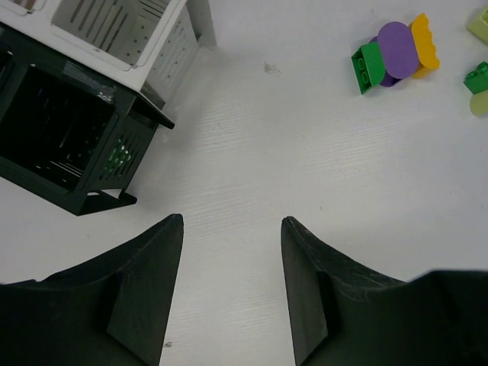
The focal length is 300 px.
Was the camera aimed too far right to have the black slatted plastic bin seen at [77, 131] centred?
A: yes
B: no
A

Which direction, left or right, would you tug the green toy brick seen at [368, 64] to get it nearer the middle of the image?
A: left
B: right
A

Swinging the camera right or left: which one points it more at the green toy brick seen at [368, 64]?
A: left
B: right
B

